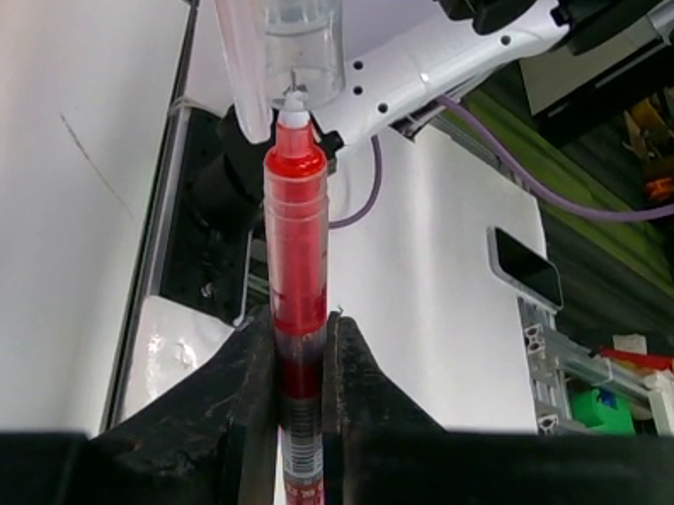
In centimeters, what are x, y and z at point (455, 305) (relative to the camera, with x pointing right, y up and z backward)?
(13.7, -6.1, -78.1)

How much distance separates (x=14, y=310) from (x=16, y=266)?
0.032 metres

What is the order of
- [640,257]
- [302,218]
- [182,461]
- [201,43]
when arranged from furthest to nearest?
[640,257], [201,43], [302,218], [182,461]

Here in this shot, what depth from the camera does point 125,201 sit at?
0.531 metres

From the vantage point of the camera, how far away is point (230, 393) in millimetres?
96

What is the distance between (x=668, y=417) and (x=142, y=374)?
0.774m

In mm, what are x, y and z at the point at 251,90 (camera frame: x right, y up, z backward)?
(-11, 21, -87)

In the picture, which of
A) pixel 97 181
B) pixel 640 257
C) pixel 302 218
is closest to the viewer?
pixel 302 218

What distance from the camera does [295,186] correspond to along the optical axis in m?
0.100

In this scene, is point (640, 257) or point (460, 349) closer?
point (460, 349)

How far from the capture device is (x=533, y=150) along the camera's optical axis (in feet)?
11.207

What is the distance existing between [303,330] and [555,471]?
0.090 meters

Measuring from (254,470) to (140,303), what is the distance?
421 millimetres

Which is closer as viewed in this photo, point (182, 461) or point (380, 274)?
point (182, 461)

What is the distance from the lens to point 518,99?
3.565 m

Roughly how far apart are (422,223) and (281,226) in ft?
2.335

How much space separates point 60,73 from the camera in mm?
540

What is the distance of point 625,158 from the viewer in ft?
14.317

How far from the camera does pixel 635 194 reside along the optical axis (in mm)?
4234

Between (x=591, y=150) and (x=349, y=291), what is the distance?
3739mm

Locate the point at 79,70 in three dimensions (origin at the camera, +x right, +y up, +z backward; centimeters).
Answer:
(-21.6, 15.3, -55.5)

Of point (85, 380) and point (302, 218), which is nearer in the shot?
point (302, 218)

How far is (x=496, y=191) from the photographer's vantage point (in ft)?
3.205
